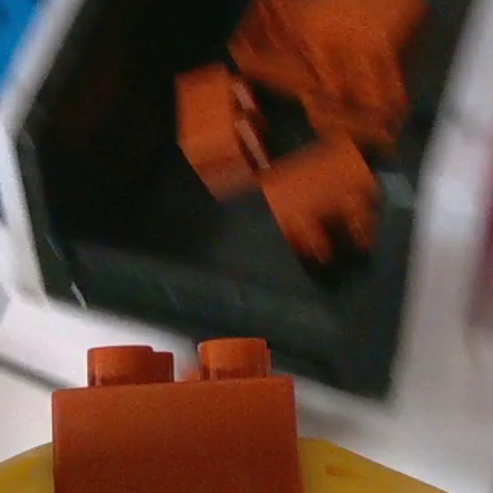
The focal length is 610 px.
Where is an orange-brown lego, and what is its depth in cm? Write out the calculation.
Pixel: (219, 120)
Edges: (200, 70), (241, 192)
Size in pixels = sqrt((241 - 200)^2 + (192 - 70)^2) = 129 px
Actual size ≈ 4.7 cm
Depth = focal length * actual size / size in pixels = 610 * 4.7 / 129 = 22.2 cm
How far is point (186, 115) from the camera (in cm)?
21.6
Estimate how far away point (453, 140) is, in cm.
12.5
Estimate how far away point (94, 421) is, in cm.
7.8
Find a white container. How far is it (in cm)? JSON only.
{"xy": [470, 366], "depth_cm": 13.8}
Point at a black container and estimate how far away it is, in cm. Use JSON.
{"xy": [133, 236], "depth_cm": 23.4}
